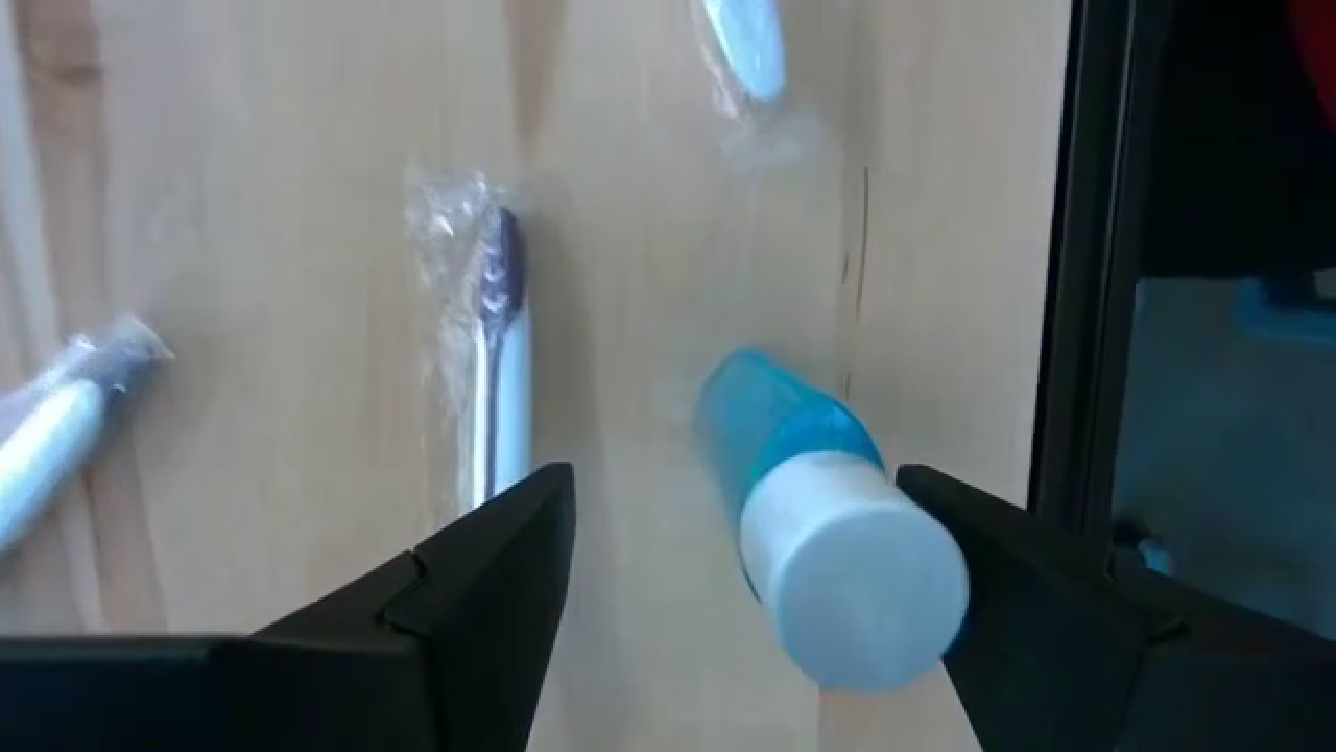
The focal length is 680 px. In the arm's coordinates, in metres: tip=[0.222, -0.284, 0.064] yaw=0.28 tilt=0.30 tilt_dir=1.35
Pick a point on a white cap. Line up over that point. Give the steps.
White cap: pixel (823, 531)
Going straight down, the gripper lands at: (735, 499)
Error right in the image ≈ 0.001 m
Error up in the image ≈ 0.006 m, after correcting for the viewing angle (in raw pixels, the point is below the landing spot)
Image right, in the arm's axes = (cos(yaw), sin(yaw)) = (cos(0.28), sin(0.28)) = (0.961, 0.276)
Image up, in the arm's axes = (-sin(yaw), cos(yaw)) = (-0.276, 0.961)
Move = error right × image right + error up × image up = 0.001 × (0.961, 0.276) + 0.006 × (-0.276, 0.961) = (-0.001, 0.006) m
Target = tip + move = (0.222, -0.284) + (-0.001, 0.006) = (0.221, -0.278) m
Distance to move = √((-0.001)² + 0.006²) = 0.006 m
Lined up before moving (within 0.02 m)? 0.006 < 0.02, so yes
